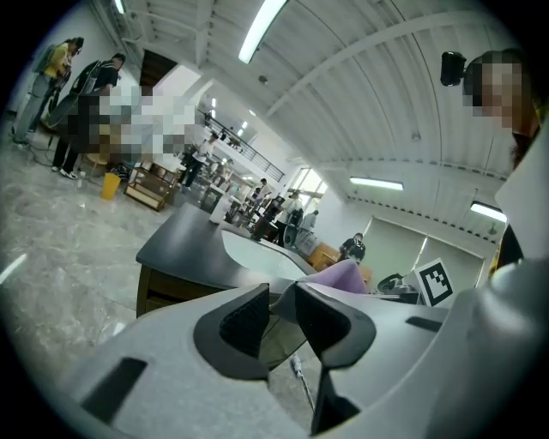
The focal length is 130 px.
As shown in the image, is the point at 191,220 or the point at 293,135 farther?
the point at 293,135

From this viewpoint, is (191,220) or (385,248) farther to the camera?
(385,248)

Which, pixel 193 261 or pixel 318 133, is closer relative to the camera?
pixel 193 261

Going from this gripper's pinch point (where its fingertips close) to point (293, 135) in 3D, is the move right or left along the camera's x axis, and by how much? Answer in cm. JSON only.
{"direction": "right", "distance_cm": 31.4}

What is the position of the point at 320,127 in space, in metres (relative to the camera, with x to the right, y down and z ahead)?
(0.793, -1.858, 2.203)

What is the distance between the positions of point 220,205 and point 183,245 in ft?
0.976

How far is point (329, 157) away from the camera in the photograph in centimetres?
299.1

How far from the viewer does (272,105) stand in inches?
87.58

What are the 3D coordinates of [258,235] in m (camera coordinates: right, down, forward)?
(-0.118, 0.081, 0.693)

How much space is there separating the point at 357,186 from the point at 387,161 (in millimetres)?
1558

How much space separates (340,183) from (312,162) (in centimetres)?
127.9

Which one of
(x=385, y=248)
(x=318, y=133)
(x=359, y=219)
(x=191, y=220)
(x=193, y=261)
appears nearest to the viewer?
(x=193, y=261)

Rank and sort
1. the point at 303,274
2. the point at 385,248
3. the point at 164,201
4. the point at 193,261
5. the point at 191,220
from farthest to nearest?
the point at 385,248 > the point at 164,201 > the point at 303,274 > the point at 191,220 > the point at 193,261

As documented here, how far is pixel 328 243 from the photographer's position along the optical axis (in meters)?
4.421

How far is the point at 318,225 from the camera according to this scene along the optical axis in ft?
16.557

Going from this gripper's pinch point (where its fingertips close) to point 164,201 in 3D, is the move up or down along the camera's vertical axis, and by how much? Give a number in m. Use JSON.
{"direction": "up", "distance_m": 0.381}

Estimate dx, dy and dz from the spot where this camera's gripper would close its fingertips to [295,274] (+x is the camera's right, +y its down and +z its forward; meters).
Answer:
(0.068, 0.222, 0.516)

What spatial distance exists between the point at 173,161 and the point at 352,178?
3.403 m

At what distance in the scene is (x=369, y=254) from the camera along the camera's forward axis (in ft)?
10.969

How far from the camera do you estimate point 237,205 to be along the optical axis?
2.467 metres

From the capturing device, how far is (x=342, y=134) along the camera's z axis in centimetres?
201.9

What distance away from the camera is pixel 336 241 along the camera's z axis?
420.4 cm

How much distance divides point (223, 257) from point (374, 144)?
8.894 feet

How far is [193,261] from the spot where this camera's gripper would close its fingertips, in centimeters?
22.0

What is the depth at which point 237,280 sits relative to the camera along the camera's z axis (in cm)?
25.8

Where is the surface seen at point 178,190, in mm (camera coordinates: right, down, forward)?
(-2133, -624, 2287)

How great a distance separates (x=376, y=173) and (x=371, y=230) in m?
1.954
